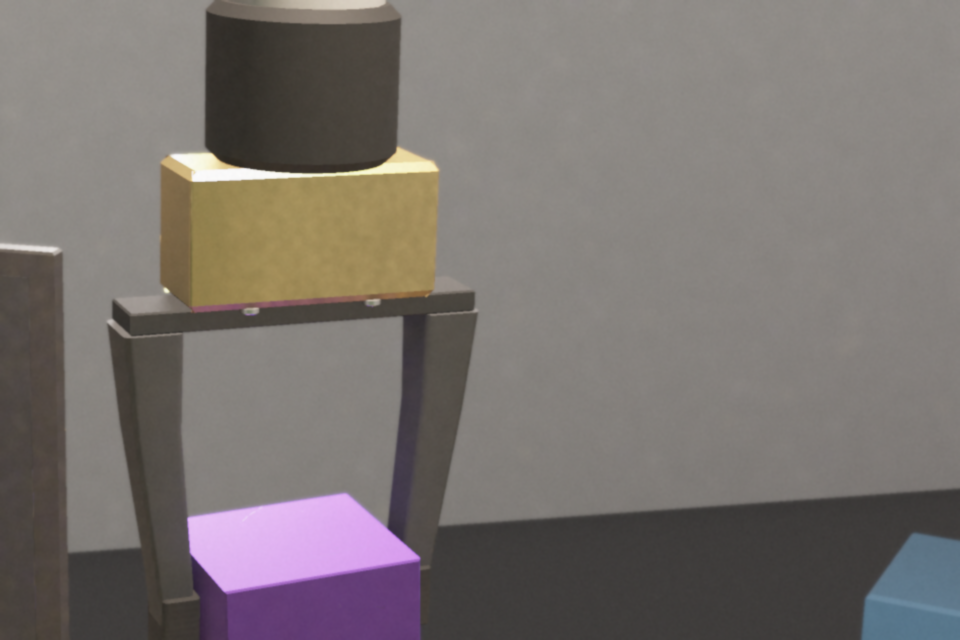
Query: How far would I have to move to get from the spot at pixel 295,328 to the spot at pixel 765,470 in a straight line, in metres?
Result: 1.14 m
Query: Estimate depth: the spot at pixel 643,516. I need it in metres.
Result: 4.43 m
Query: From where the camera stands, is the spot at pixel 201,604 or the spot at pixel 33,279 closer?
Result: The spot at pixel 201,604
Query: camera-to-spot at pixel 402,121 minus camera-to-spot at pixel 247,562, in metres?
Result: 3.54 m
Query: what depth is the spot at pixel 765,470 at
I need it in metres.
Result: 4.53 m
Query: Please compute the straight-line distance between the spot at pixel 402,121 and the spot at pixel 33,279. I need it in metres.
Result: 3.43 m
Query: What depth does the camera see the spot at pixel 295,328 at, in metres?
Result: 4.13 m
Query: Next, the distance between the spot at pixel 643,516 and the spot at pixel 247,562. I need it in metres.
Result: 3.94 m
